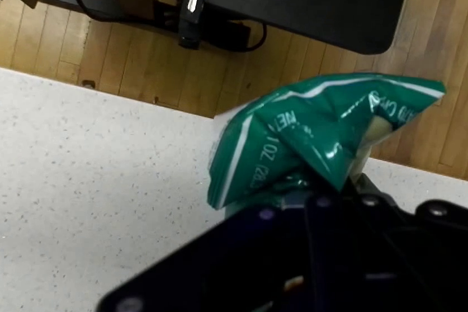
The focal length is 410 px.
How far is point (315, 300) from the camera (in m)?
0.079
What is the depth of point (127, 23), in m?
1.043
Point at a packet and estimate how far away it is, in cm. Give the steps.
Position in the image: (313, 131)
Edge pixels: (306, 79), (340, 191)
Apparent span = sqrt((340 - 306)^2 + (191 - 79)^2) = 117 px
Physical span ≈ 4.1 cm
Depth = focal length * physical span / apparent span = 410 * 4.1 / 117 = 14.4 cm
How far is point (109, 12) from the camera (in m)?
1.036
